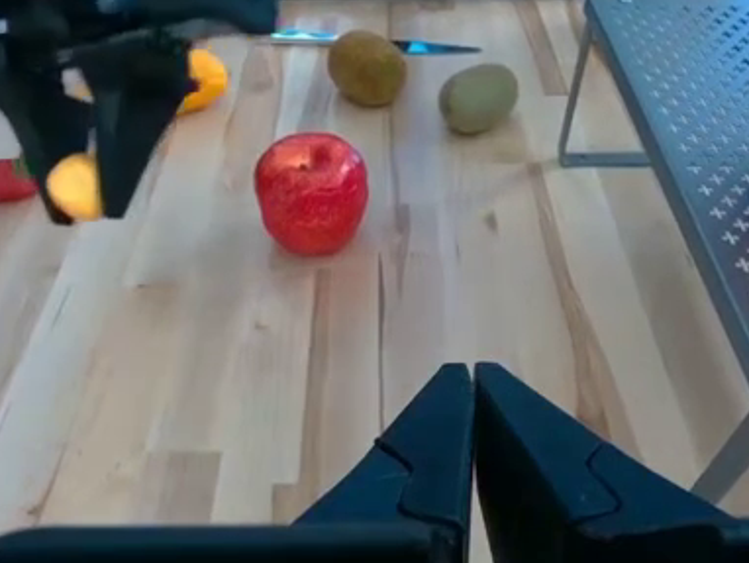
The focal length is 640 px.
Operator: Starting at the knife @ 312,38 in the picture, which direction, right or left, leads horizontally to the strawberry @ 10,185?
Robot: left
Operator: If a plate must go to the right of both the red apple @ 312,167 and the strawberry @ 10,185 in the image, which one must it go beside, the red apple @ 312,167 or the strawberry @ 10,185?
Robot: the red apple
